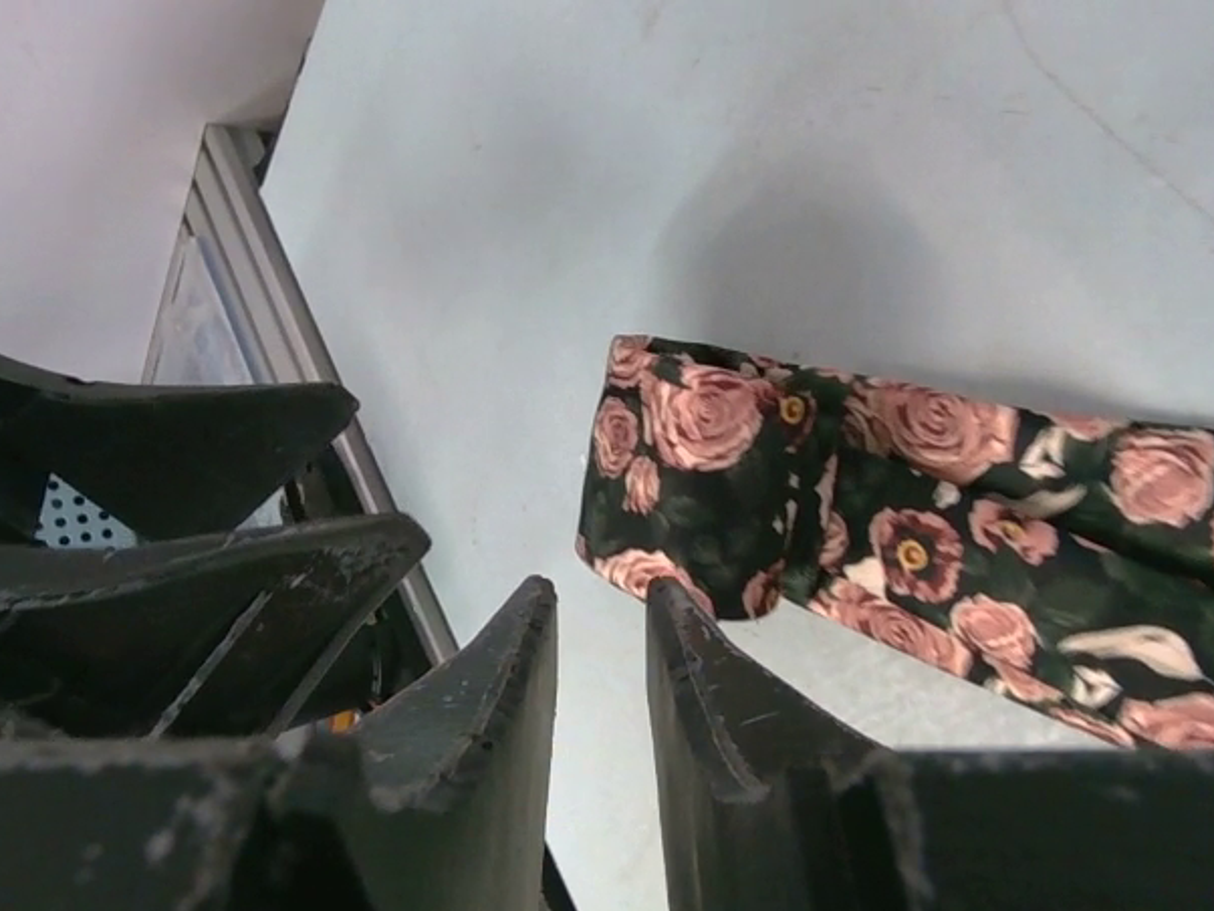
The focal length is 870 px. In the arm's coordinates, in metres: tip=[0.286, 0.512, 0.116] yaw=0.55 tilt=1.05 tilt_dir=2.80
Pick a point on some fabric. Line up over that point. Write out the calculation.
Fabric: pixel (1174, 579)
Going straight down, the gripper lands at: (876, 521)
Gap right in the picture ≈ 0.063 m
Gap up in the picture ≈ -0.003 m
Picture right, in the arm's axes = (cos(yaw), sin(yaw)) = (cos(0.55), sin(0.55)) = (0.853, 0.523)
Picture up, in the arm's axes = (-sin(yaw), cos(yaw)) = (-0.523, 0.853)
Move = gap right × picture right + gap up × picture up = 0.063 × (0.853, 0.523) + (-0.003) × (-0.523, 0.853) = (0.055, 0.030) m
New position = tip + move = (0.286, 0.512) + (0.055, 0.030) = (0.341, 0.542) m
Length of the move = √(0.055² + 0.030²) = 0.063 m
Lined up before the move (within 0.02 m)? 0.063 ≥ 0.02, so no
